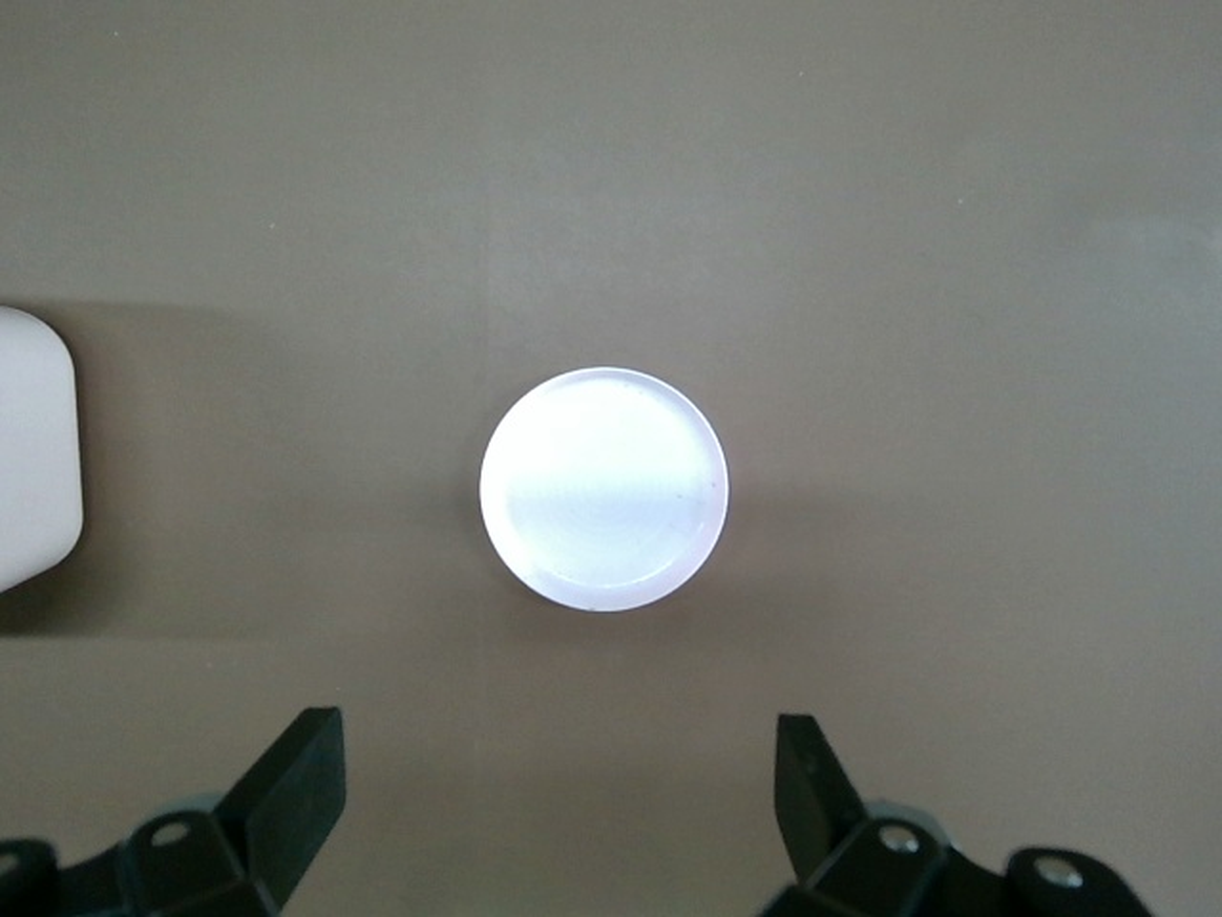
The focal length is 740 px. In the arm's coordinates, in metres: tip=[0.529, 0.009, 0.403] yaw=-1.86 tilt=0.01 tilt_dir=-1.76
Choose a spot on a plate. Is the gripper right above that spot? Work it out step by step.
Plate: pixel (604, 482)
Spot straight below the gripper: (591, 478)
Gap right in the picture ≈ 0.009 m
Gap up in the picture ≈ -0.003 m
Picture right, in the arm's axes = (cos(yaw), sin(yaw)) = (cos(-1.86), sin(-1.86)) = (-0.285, -0.958)
Picture up, in the arm's axes = (-sin(yaw), cos(yaw)) = (0.958, -0.285)
Move = gap right × picture right + gap up × picture up = 0.009 × (-0.285, -0.958) + (-0.003) × (0.958, -0.285) = (-0.005, -0.008) m
New position = tip + move = (0.529, 0.009) + (-0.005, -0.008) = (0.524, 0.001) m
Length of the move = √((-0.005)² + (-0.008)²) = 0.009 m
Lined up (within 0.02 m)? 0.009 < 0.02, so yes
